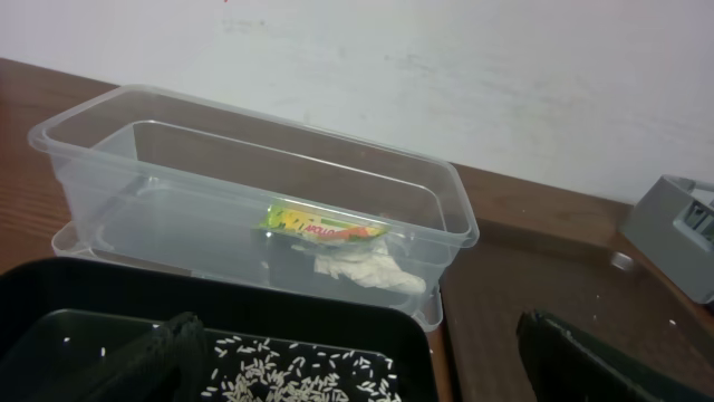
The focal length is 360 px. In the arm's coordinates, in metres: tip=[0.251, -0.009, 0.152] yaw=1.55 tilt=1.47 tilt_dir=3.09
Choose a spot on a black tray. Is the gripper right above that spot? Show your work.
Black tray: at (70, 297)
Going straight down, the gripper lands: below the image
Error right in the image ≈ -0.159 m
Error up in the image ≈ 0.107 m
Image right, in the arm's axes = (cos(yaw), sin(yaw)) = (cos(1.55), sin(1.55)) = (0.021, 1.000)
Image up, in the arm's axes = (-sin(yaw), cos(yaw)) = (-1.000, 0.021)
Move = error right × image right + error up × image up = -0.159 × (0.021, 1.000) + 0.107 × (-1.000, 0.021) = (-0.110, -0.157) m
Goal = tip + move = (0.251, -0.009) + (-0.110, -0.157) = (0.141, -0.166) m
Distance to move = √((-0.110)² + (-0.157)²) = 0.192 m
Lined up (within 0.02 m)? 0.192 ≥ 0.02, so no
